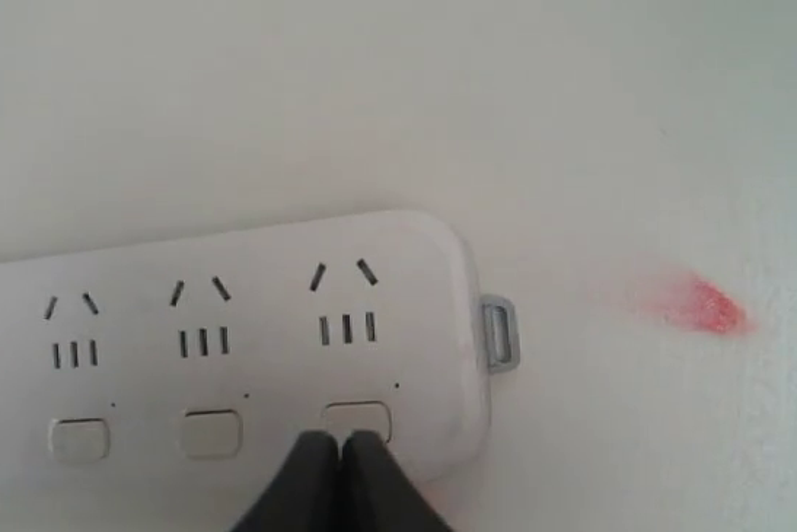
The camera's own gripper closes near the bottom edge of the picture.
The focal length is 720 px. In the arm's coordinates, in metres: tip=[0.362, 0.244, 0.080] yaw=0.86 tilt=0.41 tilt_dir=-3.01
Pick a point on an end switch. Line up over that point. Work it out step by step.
End switch: pixel (367, 416)
Spot straight below the gripper: (411, 433)
Offset right in the picture ≈ -0.011 m
Offset up in the picture ≈ 0.004 m
Picture right, in the arm's axes = (cos(yaw), sin(yaw)) = (cos(0.86), sin(0.86)) = (0.652, 0.758)
Picture up, in the arm's axes = (-sin(yaw), cos(yaw)) = (-0.758, 0.652)
Move = offset right × picture right + offset up × picture up = -0.011 × (0.652, 0.758) + 0.004 × (-0.758, 0.652) = (-0.010, -0.006) m
Target = tip + move = (0.362, 0.244) + (-0.010, -0.006) = (0.352, 0.238) m
Length of the move = √((-0.010)² + (-0.006)²) = 0.012 m
Lined up before moving (within 0.02 m)? 0.012 < 0.02, so yes
